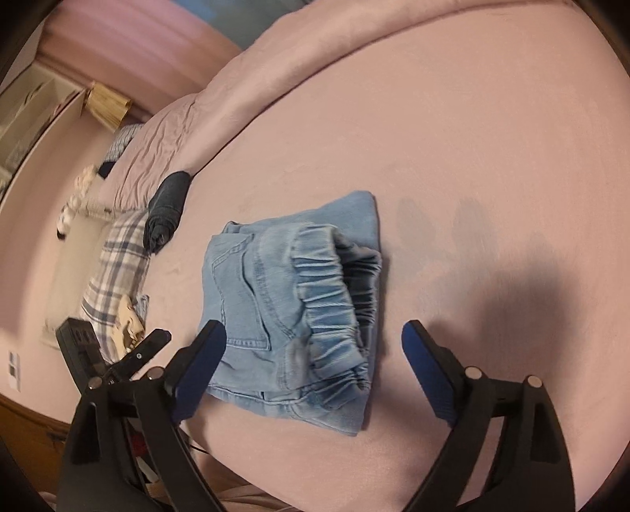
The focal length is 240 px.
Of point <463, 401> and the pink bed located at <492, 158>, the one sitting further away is the pink bed located at <492, 158>.
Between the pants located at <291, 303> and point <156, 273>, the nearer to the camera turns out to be the pants located at <291, 303>.
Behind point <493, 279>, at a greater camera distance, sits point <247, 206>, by 221 mm.
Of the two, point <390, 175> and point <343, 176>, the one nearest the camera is point <390, 175>.
